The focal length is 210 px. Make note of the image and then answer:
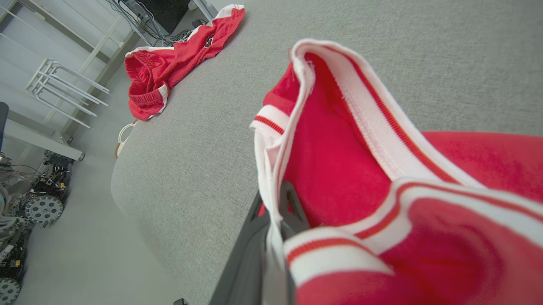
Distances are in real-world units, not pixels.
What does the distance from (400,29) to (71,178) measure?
2661 mm

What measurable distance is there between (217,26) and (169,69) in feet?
0.377

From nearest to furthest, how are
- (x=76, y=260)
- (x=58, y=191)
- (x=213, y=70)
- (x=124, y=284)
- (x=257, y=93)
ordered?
1. (x=257, y=93)
2. (x=213, y=70)
3. (x=124, y=284)
4. (x=76, y=260)
5. (x=58, y=191)

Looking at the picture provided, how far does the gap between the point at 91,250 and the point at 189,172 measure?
159.2 centimetres

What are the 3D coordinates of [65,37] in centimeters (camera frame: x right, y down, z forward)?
(-206.9, -132.9, 197.2)

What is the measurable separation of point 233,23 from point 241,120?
213 mm

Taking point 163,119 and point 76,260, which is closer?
point 163,119

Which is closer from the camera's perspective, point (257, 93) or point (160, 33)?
point (257, 93)

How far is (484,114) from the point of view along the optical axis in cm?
11.9

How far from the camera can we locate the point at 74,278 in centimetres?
129.4

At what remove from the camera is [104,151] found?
5.744 ft

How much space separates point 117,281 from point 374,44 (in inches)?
57.97

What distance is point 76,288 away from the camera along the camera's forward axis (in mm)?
1244

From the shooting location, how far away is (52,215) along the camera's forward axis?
1721 millimetres

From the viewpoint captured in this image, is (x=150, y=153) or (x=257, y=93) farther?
(x=150, y=153)

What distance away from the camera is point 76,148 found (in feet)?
6.973

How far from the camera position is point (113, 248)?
1.211 metres

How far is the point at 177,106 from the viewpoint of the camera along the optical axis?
344mm

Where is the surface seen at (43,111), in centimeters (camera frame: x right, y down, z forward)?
(-231.6, -59.9, 201.0)

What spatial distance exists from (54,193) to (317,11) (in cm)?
257.2

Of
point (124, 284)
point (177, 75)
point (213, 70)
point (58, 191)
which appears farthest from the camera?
point (58, 191)

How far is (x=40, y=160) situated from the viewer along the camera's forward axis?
1991 millimetres

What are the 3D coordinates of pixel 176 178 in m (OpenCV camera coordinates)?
(-0.122, 0.011, 0.268)
